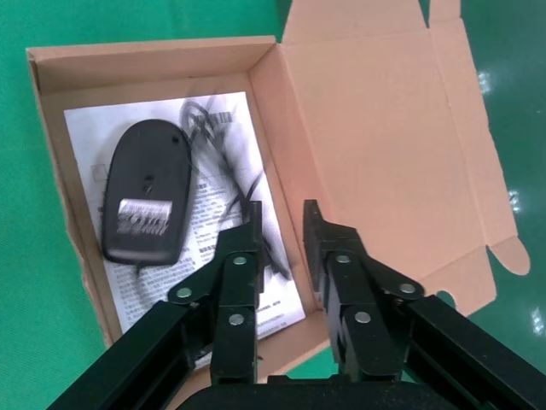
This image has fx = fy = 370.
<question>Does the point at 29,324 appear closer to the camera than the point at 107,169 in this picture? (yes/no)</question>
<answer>yes</answer>
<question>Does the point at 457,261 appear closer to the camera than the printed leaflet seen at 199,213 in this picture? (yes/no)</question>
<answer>no</answer>
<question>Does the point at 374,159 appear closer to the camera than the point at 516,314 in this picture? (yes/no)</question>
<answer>yes</answer>
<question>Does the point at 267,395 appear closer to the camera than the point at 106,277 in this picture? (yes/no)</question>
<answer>yes</answer>
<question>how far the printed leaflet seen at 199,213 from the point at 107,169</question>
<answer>Close to 7.6 cm.</answer>
